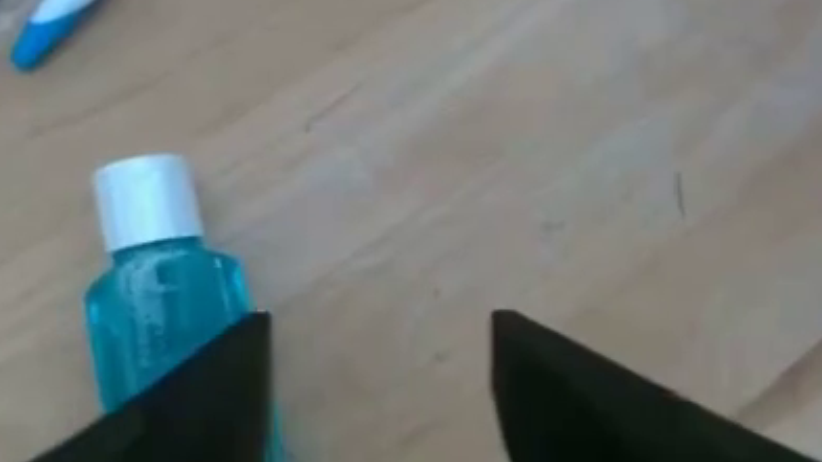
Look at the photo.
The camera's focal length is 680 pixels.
Query: Sweeping your gaze up the frame from its lower edge, which would you notice first, the white cap at pixel (143, 185) or the blue bottle at pixel (166, 302)?
Result: the blue bottle
Query: If you counted objects on each side of the photo's vertical midline, which side's count, right or left, would include the white cap at pixel (143, 185)?
Result: left
